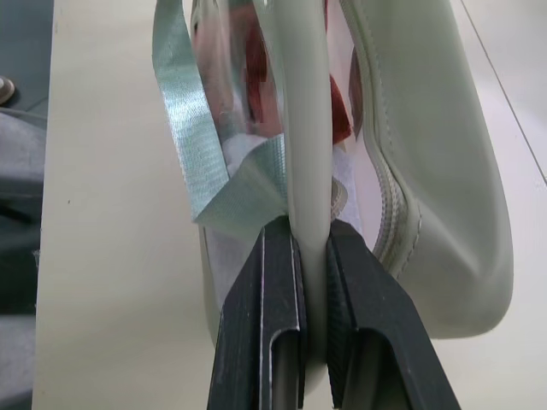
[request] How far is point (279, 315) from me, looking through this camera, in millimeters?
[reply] Around 59 mm.
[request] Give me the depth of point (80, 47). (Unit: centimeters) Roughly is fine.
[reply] Around 27 cm.
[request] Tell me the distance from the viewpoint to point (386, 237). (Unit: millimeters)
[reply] Around 86 mm.
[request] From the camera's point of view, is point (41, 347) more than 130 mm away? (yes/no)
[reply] Yes.
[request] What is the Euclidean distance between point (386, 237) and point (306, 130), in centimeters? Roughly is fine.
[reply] Around 4 cm.
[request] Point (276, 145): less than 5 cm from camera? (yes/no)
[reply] No.
